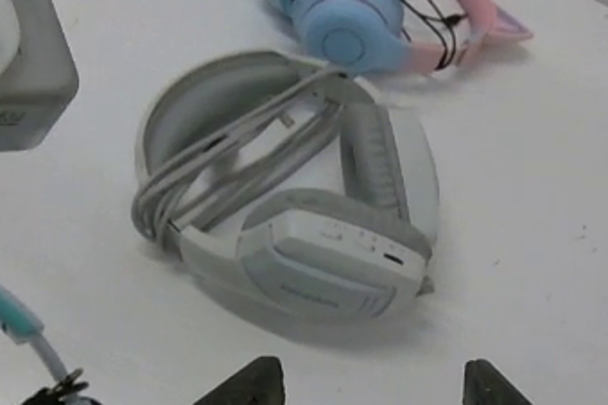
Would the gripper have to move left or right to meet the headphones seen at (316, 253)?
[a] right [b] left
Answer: [b] left
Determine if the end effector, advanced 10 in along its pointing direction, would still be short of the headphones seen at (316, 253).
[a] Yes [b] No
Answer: [b] No
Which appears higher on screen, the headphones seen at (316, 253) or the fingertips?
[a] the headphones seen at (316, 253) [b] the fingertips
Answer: [a] the headphones seen at (316, 253)
